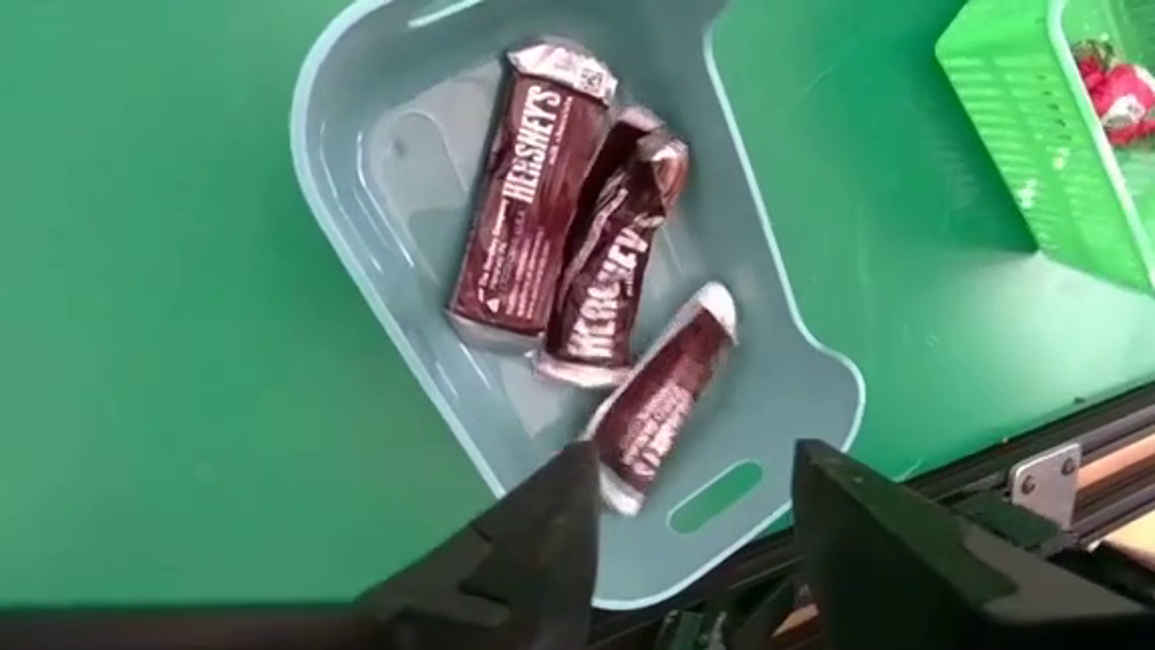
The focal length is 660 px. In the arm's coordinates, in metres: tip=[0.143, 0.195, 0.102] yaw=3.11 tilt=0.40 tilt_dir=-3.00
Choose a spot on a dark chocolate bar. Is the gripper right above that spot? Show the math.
Dark chocolate bar: at (552, 119)
Going straight down, the gripper lands at: (544, 335)
Gap right in the image ≈ 0.004 m
Gap up in the image ≈ 0.061 m
Image right, in the arm's axes = (cos(yaw), sin(yaw)) = (cos(3.11), sin(3.11)) = (-1.000, 0.032)
Image up, in the arm's axes = (-sin(yaw), cos(yaw)) = (-0.032, -1.000)
Move = gap right × image right + gap up × image up = 0.004 × (-1.000, 0.032) + 0.061 × (-0.032, -1.000) = (-0.006, -0.061) m
New position = tip + move = (0.143, 0.195) + (-0.006, -0.061) = (0.137, 0.134) m
Length of the move = √((-0.006)² + (-0.061)²) = 0.061 m
Lined up (within 0.02 m)? 0.061 ≥ 0.02, so no
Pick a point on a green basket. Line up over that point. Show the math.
Green basket: at (1111, 222)
Going straight down, the gripper lands at: (544, 335)
Gap right in the image ≈ 0.214 m
Gap up in the image ≈ 0.030 m
Image right, in the arm's axes = (cos(yaw), sin(yaw)) = (cos(3.11), sin(3.11)) = (-1.000, 0.032)
Image up, in the arm's axes = (-sin(yaw), cos(yaw)) = (-0.032, -1.000)
Move = gap right × image right + gap up × image up = 0.214 × (-1.000, 0.032) + 0.030 × (-0.032, -1.000) = (-0.215, -0.023) m
New position = tip + move = (0.143, 0.195) + (-0.215, -0.023) = (-0.072, 0.172) m
Length of the move = √((-0.215)² + (-0.023)²) = 0.216 m
Already lined up (within 0.02 m)? 0.216 ≥ 0.02, so no
